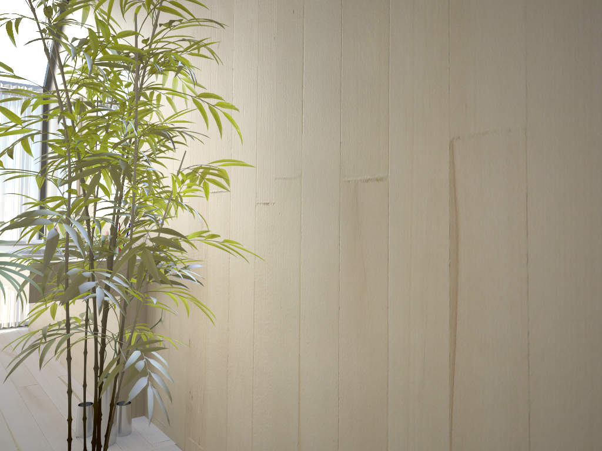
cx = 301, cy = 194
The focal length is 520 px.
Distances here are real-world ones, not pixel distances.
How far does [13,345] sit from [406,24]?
155 inches

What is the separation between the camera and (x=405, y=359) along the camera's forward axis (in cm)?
124

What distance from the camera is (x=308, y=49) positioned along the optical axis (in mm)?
1589

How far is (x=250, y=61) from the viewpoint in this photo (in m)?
1.87

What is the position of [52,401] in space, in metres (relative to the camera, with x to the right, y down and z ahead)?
(-1.31, 1.10, 2.75)

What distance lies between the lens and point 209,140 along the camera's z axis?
211 centimetres

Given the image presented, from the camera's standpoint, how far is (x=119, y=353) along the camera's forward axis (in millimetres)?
1418

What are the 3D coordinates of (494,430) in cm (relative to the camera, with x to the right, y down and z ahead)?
(39, 47, 104)

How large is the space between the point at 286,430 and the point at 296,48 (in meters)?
1.20

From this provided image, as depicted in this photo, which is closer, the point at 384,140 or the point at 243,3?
the point at 384,140

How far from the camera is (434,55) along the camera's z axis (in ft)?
3.94

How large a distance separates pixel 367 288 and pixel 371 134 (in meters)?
0.40

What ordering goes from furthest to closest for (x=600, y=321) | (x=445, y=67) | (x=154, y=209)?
(x=154, y=209) → (x=445, y=67) → (x=600, y=321)

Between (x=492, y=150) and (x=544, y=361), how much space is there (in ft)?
1.37

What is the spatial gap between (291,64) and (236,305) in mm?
873

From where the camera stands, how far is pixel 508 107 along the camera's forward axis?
41.1 inches

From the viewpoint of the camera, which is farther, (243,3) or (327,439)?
(243,3)

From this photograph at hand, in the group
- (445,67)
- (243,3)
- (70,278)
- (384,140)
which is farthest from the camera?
(70,278)

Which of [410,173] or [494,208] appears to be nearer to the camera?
[494,208]

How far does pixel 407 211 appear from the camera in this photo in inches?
49.1

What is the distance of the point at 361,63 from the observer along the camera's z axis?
140cm

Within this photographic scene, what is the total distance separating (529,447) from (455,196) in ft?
1.67

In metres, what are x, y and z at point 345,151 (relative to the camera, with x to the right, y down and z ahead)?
(0.12, -0.12, 1.44)
